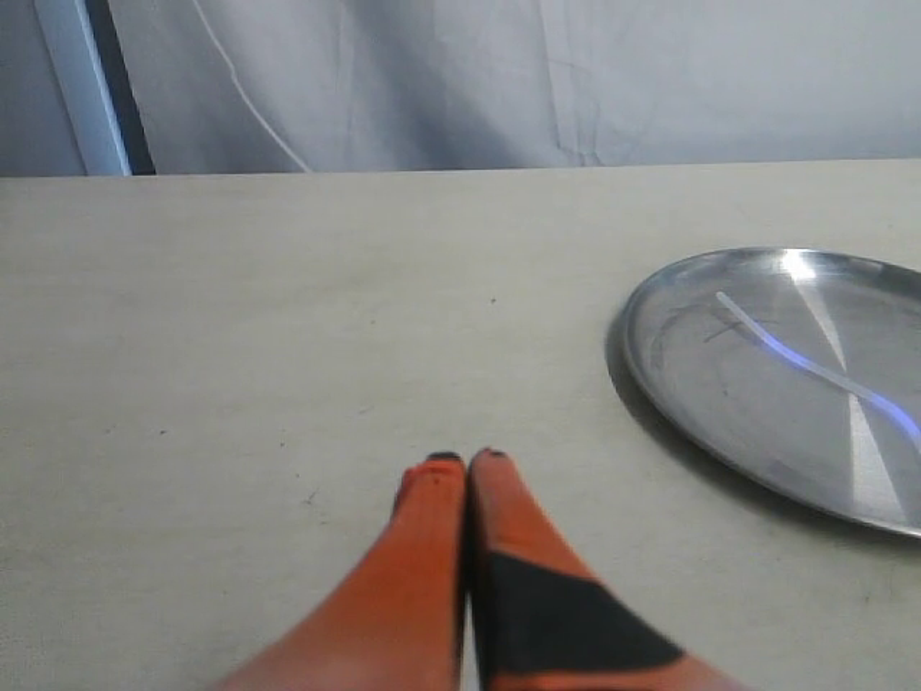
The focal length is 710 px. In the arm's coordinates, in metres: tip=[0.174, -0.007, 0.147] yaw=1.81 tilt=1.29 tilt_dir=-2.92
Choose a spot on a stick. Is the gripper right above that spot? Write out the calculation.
Stick: pixel (806, 363)
Going straight down, the gripper lands: below the picture
Offset right in the picture ≈ 0.211 m
Offset up in the picture ≈ 0.241 m
Picture right, in the arm's axes = (cos(yaw), sin(yaw)) = (cos(1.81), sin(1.81)) = (-0.237, 0.972)
Picture up, in the arm's axes = (-sin(yaw), cos(yaw)) = (-0.972, -0.237)
Move = offset right × picture right + offset up × picture up = 0.211 × (-0.237, 0.972) + 0.241 × (-0.972, -0.237) = (-0.284, 0.148) m
New position = tip + move = (0.174, -0.007) + (-0.284, 0.148) = (-0.110, 0.141) m
Length of the move = √((-0.284)² + 0.148²) = 0.320 m
Lined up (within 0.02 m)? 0.320 ≥ 0.02, so no
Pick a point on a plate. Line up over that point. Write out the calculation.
Plate: pixel (675, 387)
Going straight down, the gripper lands: below the picture
Offset right in the picture ≈ 0.129 m
Offset up in the picture ≈ 0.217 m
Picture right, in the arm's axes = (cos(yaw), sin(yaw)) = (cos(1.81), sin(1.81)) = (-0.237, 0.972)
Picture up, in the arm's axes = (-sin(yaw), cos(yaw)) = (-0.972, -0.237)
Move = offset right × picture right + offset up × picture up = 0.129 × (-0.237, 0.972) + 0.217 × (-0.972, -0.237) = (-0.241, 0.074) m
New position = tip + move = (0.174, -0.007) + (-0.241, 0.074) = (-0.067, 0.067) m
Length of the move = √((-0.241)² + 0.074²) = 0.252 m
Lined up to begin with (within 0.02 m)? 0.252 ≥ 0.02, so no
